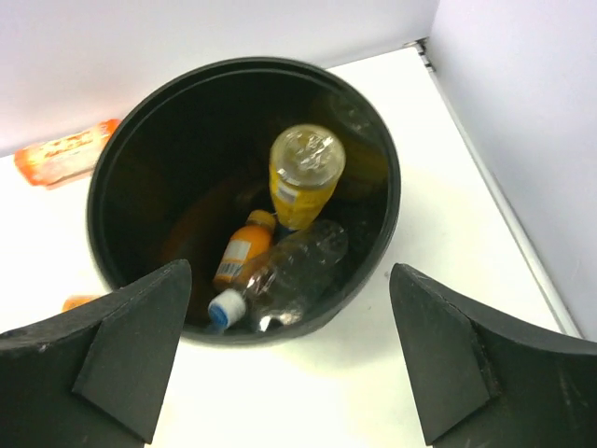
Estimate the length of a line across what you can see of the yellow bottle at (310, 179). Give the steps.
Actual size: about 6.5 cm
Opposite edges: (269, 161), (333, 190)
Size in pixels = sqrt((333 - 269)^2 + (190 - 161)^2) = 70 px
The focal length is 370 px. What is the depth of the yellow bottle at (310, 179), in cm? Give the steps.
Depth = focal length * actual size / size in pixels = 370 * 6.5 / 70 = 34.4 cm
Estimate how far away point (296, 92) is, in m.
0.332
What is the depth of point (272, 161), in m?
0.339
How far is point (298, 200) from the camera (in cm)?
35.2
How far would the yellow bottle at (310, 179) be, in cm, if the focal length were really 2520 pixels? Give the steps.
Depth = focal length * actual size / size in pixels = 2520 * 6.5 / 70 = 234.0 cm
